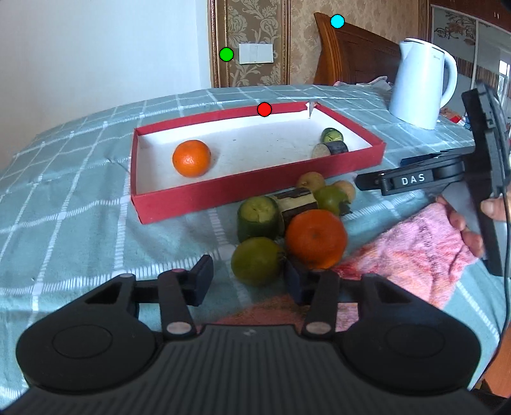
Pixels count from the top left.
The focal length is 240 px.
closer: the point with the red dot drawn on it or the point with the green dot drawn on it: the point with the red dot drawn on it
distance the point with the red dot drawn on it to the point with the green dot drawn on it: 22.9 inches
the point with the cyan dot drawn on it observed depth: 38.7 inches
